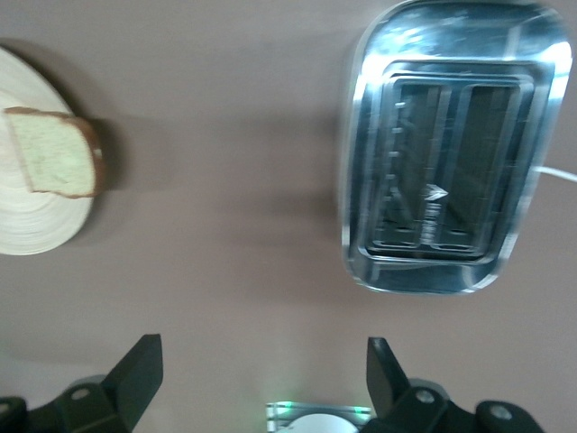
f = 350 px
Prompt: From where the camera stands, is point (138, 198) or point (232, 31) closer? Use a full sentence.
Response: Between point (138, 198) and point (232, 31), the lens is nearest to point (232, 31).

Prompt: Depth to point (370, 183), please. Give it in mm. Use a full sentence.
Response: Seen from the camera, point (370, 183) lies at a depth of 295 mm.

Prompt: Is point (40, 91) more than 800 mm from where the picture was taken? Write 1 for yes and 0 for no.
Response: 0

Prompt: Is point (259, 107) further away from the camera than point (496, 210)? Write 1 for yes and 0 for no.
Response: 1

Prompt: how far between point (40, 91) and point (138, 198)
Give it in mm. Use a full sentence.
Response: The distance separating point (40, 91) and point (138, 198) is roughly 180 mm.

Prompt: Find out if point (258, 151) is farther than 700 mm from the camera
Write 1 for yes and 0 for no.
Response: 0

